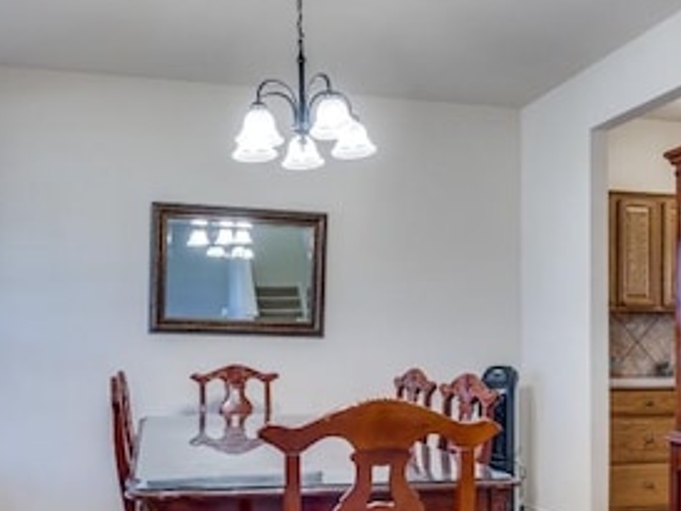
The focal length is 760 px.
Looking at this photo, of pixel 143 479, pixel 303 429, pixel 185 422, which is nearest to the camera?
pixel 303 429

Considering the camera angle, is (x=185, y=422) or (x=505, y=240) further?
(x=505, y=240)

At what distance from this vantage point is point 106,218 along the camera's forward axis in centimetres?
442

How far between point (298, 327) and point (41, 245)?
5.05 feet

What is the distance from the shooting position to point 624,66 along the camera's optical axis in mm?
4173

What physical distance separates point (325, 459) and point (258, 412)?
181 cm

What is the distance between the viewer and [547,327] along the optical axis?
4.75 meters

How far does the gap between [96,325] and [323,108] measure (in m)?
2.25

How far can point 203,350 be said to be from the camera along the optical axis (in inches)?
175

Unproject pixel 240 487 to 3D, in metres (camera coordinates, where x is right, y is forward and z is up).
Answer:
(-0.27, 1.97, -0.62)

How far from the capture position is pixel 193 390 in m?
4.40

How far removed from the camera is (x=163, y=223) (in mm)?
4431

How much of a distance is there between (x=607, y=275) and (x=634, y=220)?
0.70 m

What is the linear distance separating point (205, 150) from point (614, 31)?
230 centimetres

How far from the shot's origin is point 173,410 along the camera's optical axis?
4360 mm

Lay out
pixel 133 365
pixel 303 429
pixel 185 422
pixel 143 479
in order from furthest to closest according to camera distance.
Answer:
pixel 133 365 > pixel 185 422 > pixel 143 479 > pixel 303 429

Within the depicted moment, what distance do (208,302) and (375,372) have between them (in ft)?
3.71

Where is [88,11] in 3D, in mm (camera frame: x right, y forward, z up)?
(-1173, 3698, 1110)

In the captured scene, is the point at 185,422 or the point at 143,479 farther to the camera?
the point at 185,422

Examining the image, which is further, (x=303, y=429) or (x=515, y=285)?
(x=515, y=285)

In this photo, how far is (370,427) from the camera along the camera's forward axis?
142 centimetres

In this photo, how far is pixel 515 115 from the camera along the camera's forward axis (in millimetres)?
5236

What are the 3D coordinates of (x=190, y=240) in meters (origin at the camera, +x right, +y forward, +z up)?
(-0.88, 4.48, 0.07)
